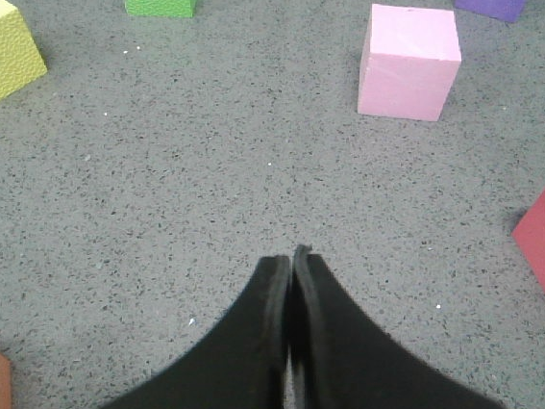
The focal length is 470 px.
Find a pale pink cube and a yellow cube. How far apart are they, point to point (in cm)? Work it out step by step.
Pale pink cube: pixel (411, 59), depth: about 32.5 cm
Yellow cube: pixel (12, 63), depth: about 36.2 cm
Offset in the image plane: about 29.5 cm
Depth offset = 36.2 - 32.5 = 3.7 cm
Distance = sqrt(offset in the image plane^2 + depth offset^2) = sqrt(29.5^2 + 3.7^2) = 29.7 cm
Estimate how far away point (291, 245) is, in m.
0.298
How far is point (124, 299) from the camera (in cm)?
27.4
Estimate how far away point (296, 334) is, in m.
0.102
